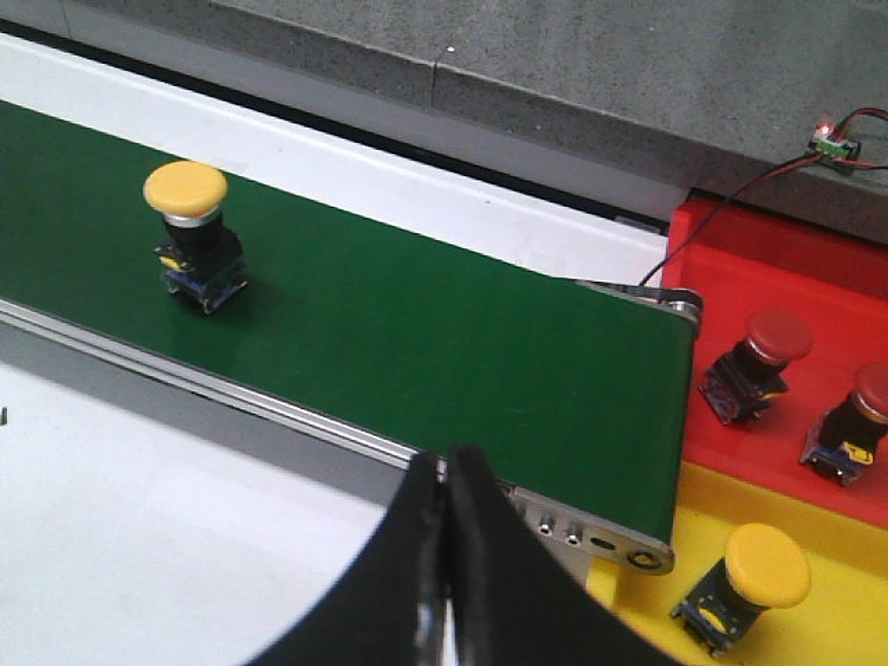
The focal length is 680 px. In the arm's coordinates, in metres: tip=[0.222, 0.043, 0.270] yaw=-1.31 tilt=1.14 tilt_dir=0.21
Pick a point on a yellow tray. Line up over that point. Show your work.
Yellow tray: pixel (831, 519)
Spot straight below the gripper: below the image
Error right in the image: about 0.236 m
Error up in the image: about 0.128 m
Image right, in the arm's axes = (cos(yaw), sin(yaw)) = (cos(-1.31), sin(-1.31)) = (0.258, -0.966)
Image up, in the arm's axes = (-sin(yaw), cos(yaw)) = (0.966, 0.258)
Move = error right * image right + error up * image up = 0.236 * (0.258, -0.966) + 0.128 * (0.966, 0.258) = (0.185, -0.195) m
New position = tip + move = (0.222, 0.043) + (0.185, -0.195) = (0.407, -0.152) m
Distance to move = sqrt(0.185^2 + (-0.195)^2) = 0.269 m
Lined up before moving (within 0.02 m)? 0.269 >= 0.02, so no
